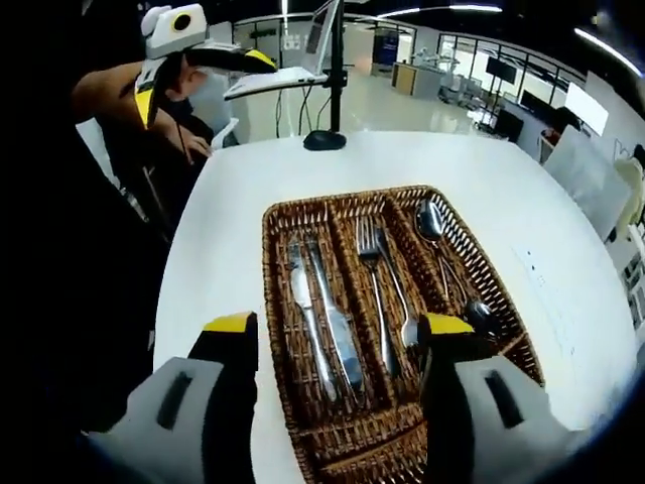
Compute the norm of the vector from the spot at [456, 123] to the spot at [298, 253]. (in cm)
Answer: 418.2 centimetres
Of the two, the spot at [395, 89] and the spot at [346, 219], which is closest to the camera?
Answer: The spot at [346, 219]
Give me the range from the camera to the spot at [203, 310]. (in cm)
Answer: 21.2 centimetres
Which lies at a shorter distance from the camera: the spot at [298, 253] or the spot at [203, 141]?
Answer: The spot at [298, 253]
